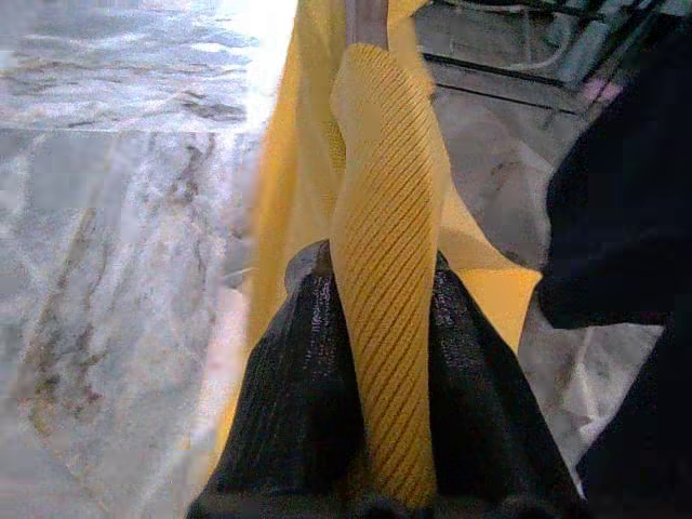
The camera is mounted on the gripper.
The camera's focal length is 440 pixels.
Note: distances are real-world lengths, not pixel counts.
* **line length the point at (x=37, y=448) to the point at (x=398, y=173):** 84.3 cm.
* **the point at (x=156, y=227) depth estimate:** 94.0 cm.
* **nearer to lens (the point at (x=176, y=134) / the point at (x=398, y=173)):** The point at (x=398, y=173).
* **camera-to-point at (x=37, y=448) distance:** 68.0 cm.
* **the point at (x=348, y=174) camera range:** 7.0 cm.
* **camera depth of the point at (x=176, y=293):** 85.6 cm.
